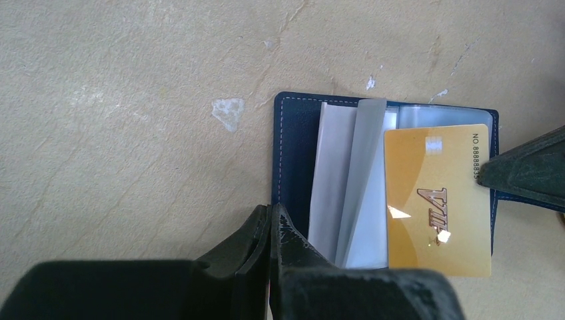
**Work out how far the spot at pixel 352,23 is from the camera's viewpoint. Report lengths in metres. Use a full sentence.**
Measured from the camera, the spot at pixel 352,23 is 0.163 metres away.

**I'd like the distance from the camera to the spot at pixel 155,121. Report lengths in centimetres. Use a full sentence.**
The distance between the lens and the spot at pixel 155,121 is 13.5 centimetres.

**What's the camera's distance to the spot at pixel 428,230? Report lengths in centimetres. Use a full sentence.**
The spot at pixel 428,230 is at a depth of 15.8 centimetres.

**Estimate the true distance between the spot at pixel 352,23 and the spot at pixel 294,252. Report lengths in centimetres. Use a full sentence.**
The spot at pixel 294,252 lies at a distance from the spot at pixel 352,23 of about 13.7 centimetres.

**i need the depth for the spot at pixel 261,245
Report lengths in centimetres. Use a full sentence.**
From where the picture was taken, the spot at pixel 261,245 is about 9.0 centimetres away.

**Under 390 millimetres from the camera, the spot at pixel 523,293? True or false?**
True

